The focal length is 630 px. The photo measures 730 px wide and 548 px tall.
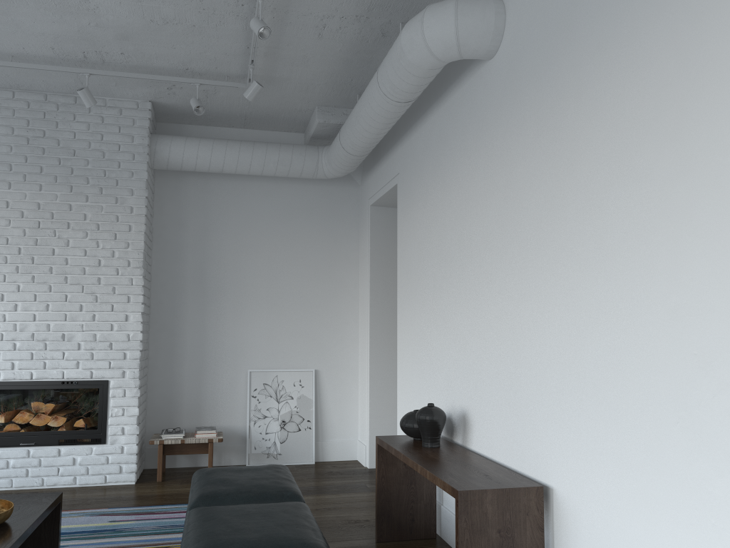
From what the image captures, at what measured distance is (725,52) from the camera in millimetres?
1790

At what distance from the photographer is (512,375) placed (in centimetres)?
302

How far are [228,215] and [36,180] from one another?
1.67 meters

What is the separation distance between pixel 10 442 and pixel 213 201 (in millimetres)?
2658

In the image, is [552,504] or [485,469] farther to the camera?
[485,469]

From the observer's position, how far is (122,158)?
5351 mm

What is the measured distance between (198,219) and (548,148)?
160 inches

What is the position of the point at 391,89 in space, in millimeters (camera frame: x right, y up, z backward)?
(164, 1127, -3867)

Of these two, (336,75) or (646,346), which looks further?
(336,75)

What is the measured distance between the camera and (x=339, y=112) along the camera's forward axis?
5.61m

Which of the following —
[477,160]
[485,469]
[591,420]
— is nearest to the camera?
[591,420]

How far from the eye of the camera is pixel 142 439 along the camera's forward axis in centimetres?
553

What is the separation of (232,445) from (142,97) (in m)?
3.22

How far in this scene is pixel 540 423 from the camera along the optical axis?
2.75m

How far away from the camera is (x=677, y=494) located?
1931 mm

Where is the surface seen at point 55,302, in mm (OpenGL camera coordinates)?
(-2516, -229, -5147)

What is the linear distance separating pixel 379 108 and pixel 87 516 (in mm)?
3346

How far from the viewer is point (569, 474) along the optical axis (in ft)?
8.25

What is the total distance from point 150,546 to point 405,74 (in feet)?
10.1

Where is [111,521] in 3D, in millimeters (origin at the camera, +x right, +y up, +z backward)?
(-1653, -1612, -4125)

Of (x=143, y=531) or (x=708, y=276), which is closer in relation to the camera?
(x=708, y=276)

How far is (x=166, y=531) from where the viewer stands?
391cm

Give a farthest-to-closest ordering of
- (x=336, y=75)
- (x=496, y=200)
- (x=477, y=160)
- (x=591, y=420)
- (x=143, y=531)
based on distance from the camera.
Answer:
(x=336, y=75)
(x=143, y=531)
(x=477, y=160)
(x=496, y=200)
(x=591, y=420)
